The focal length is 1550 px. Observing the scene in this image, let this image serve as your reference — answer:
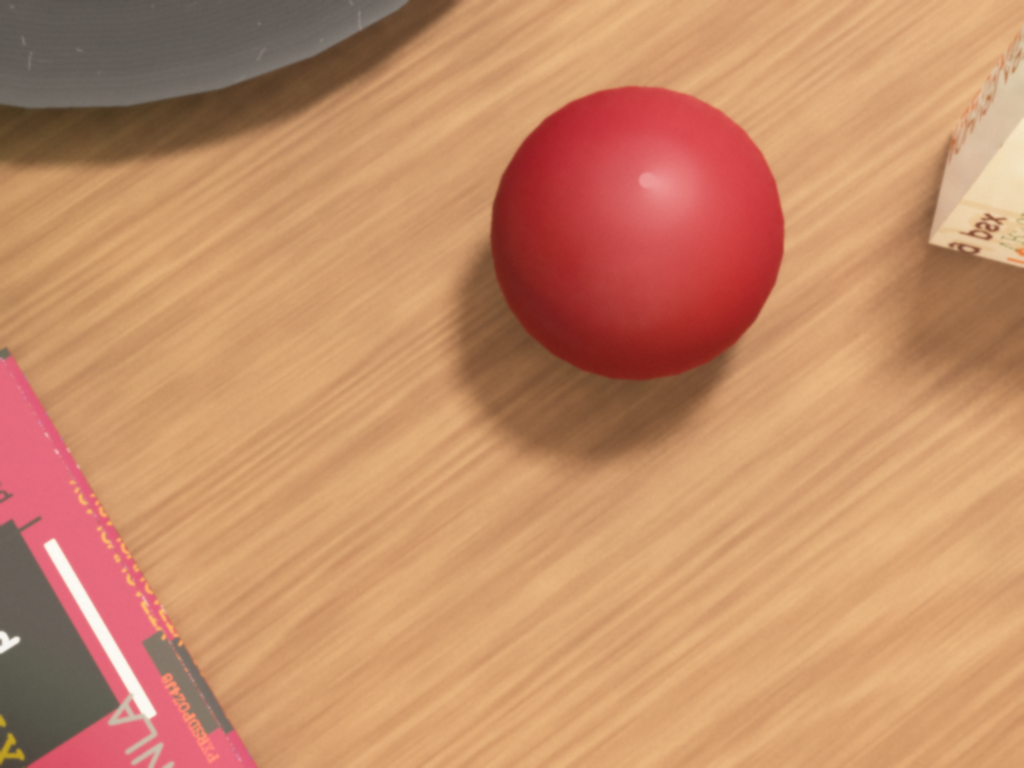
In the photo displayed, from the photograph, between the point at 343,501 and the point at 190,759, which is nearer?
the point at 190,759

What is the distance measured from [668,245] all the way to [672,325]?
0.015 m

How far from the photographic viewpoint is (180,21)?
0.329 metres

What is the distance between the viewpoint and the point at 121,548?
0.315 meters

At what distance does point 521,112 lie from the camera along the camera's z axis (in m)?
0.339

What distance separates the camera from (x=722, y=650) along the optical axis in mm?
310

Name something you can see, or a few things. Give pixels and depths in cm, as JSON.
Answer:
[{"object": "ball", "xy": [637, 233], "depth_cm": 27.3}]

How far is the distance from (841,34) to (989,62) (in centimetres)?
3.3

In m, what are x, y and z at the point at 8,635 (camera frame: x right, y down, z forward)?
(-0.096, 0.048, 0.296)

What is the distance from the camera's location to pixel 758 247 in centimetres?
28.3

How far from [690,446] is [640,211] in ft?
0.215

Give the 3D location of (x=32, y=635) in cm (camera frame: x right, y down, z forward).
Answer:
(-9.1, 4.8, 29.6)

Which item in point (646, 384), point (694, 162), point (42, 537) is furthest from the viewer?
point (646, 384)

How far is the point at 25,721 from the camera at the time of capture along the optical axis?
0.292 meters

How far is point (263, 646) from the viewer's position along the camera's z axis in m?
0.311

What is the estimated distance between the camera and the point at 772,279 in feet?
0.957

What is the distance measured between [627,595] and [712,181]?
0.287 feet

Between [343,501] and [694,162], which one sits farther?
[343,501]
